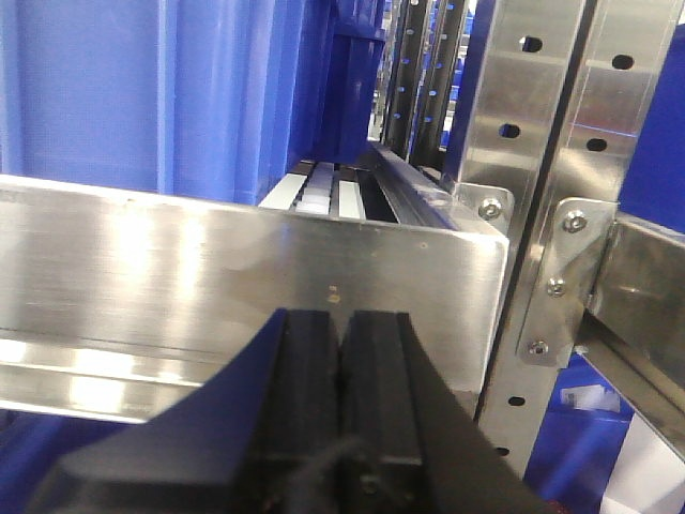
<question>what's the real distance pixel (257, 71) to pixel (166, 133)
(in centimeters) A rough figure will do. Format: JSON</question>
<answer>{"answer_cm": 5}</answer>
<question>Is pixel (529, 107) less than 60 centimetres from the camera? Format: JSON</question>
<answer>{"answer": true}</answer>
<question>At which pixel can you see a steel rail, and how far away, in centimeters? Format: JSON</question>
<answer>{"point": [247, 290], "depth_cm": 21}</answer>
